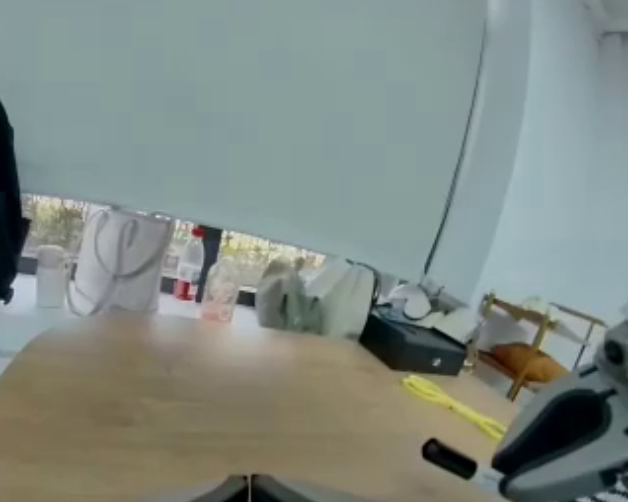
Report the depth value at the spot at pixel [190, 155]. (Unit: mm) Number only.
772
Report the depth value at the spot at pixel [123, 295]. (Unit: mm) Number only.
547
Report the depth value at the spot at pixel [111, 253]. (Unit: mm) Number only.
576
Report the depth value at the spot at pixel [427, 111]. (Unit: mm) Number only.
1175
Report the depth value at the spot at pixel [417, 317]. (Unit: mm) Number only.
1083
